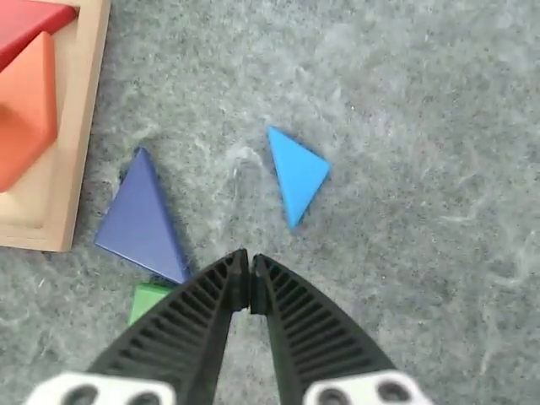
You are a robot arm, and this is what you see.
1. If I'm looking through this camera, how far away is the dark blue triangle near (144, 219) in meters? Use a full sentence.
The camera depth at the dark blue triangle near (144, 219) is 0.17 m.
2. Say the depth of point (228, 55). Answer in meters. Tell me briefly.
Along the camera's viewing axis, point (228, 55) is 0.19 m out.
3. What distance separates the light blue triangle near (297, 173) from the camera in meters? Use a full sentence.
From the viewpoint of this photo, the light blue triangle near (297, 173) is 0.17 m away.
